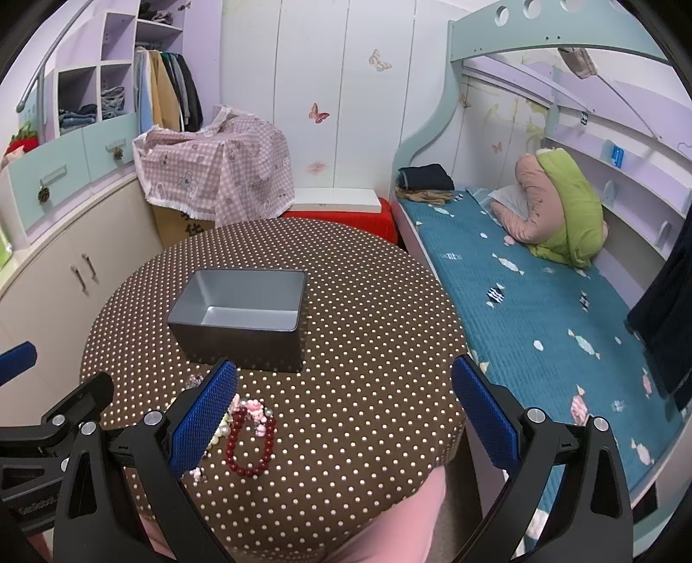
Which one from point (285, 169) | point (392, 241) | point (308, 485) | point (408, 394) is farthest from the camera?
point (392, 241)

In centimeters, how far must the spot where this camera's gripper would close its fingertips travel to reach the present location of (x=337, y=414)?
14.4

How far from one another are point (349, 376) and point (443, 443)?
12.4 cm

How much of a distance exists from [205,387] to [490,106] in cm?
201.6

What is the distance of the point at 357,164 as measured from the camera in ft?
5.32

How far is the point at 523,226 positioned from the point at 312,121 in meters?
1.37

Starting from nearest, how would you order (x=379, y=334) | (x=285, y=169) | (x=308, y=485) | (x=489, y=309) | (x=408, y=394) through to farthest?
(x=308, y=485), (x=408, y=394), (x=379, y=334), (x=489, y=309), (x=285, y=169)

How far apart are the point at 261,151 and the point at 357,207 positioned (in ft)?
2.07

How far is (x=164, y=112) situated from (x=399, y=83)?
4.395ft

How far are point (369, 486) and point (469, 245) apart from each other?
3.796 ft

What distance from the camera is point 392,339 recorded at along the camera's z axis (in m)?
0.32

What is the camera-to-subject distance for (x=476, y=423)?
0.08 meters

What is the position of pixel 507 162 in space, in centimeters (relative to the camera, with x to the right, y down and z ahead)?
(120.5, -90.9, 150.7)

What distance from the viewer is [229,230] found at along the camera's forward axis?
529 mm

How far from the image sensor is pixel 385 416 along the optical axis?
24.2 centimetres

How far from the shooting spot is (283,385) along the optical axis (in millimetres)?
266

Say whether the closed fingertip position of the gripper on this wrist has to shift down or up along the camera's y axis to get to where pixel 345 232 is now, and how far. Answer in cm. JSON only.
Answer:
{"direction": "up", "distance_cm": 14.8}

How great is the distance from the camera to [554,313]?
2.572 ft

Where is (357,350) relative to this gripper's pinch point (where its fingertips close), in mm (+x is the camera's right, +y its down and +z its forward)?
(18, 36, 178)

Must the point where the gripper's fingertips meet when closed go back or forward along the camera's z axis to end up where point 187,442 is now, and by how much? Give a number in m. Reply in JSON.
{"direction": "back", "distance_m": 0.066}

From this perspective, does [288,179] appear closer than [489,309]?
No

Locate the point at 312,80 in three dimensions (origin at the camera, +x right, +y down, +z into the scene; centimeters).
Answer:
(-17.2, -124.7, 124.5)

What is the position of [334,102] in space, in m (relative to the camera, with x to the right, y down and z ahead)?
(-0.043, -1.130, 1.347)

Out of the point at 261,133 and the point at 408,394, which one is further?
the point at 261,133

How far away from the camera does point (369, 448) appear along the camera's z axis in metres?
0.22

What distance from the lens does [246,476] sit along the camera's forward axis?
0.18m
